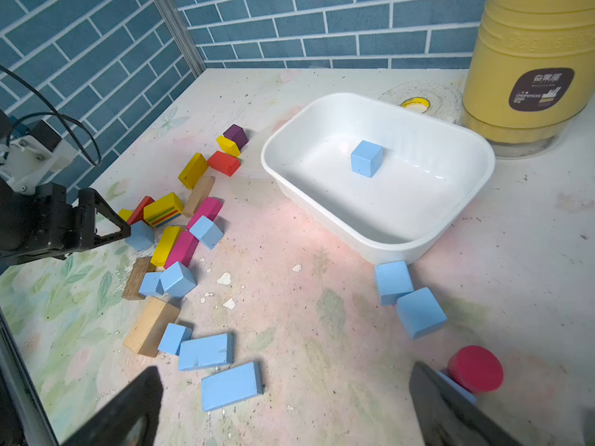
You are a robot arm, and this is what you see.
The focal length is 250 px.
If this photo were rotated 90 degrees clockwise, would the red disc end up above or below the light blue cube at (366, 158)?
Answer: Below
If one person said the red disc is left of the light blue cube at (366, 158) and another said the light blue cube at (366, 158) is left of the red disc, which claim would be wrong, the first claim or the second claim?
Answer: The first claim
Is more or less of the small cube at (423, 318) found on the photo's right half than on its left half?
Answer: More
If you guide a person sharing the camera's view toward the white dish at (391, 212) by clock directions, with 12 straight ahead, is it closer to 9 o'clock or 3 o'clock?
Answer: 3 o'clock
